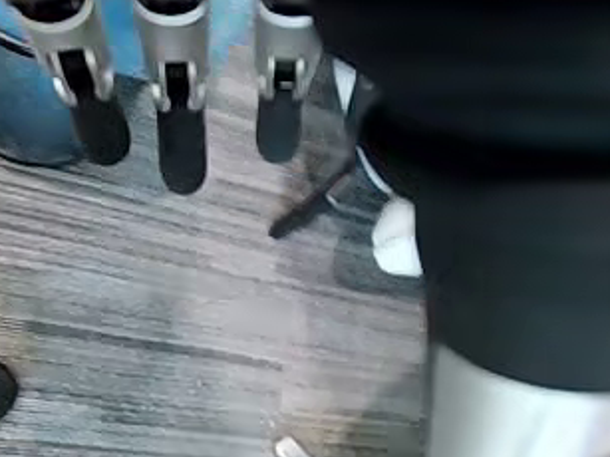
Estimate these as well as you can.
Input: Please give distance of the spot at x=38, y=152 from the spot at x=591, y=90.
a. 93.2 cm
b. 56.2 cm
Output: b
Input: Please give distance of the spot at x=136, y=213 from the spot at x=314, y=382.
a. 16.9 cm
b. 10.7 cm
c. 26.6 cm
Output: c
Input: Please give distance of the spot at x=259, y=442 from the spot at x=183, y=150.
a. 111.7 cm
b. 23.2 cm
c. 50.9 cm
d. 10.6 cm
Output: c
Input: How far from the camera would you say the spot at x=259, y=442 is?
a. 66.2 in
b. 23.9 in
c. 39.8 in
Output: b
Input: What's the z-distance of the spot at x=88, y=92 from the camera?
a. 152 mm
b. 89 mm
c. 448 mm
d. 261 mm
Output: a
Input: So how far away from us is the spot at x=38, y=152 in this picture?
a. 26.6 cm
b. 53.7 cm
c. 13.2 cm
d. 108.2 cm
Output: b
